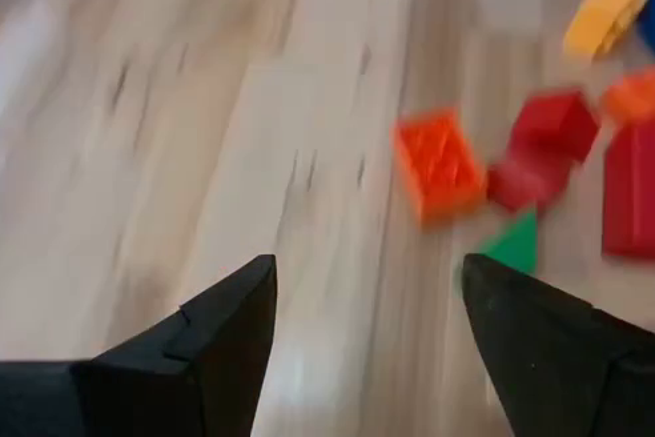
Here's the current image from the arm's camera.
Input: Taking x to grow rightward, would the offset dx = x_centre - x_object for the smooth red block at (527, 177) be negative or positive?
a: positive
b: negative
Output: b
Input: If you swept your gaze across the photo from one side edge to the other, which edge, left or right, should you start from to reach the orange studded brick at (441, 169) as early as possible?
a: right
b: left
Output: a
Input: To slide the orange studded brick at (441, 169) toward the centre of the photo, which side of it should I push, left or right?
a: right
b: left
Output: a
